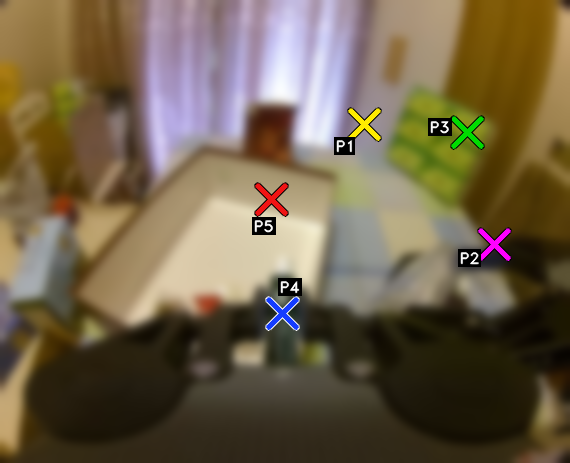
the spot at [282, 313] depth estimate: 12.2 cm.
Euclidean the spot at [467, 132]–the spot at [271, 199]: 52.8 cm.
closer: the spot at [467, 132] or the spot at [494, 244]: The spot at [467, 132].
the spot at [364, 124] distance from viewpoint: 128.9 cm.
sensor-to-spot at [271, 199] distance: 49.4 cm.
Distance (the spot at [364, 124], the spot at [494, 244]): 88.1 cm.
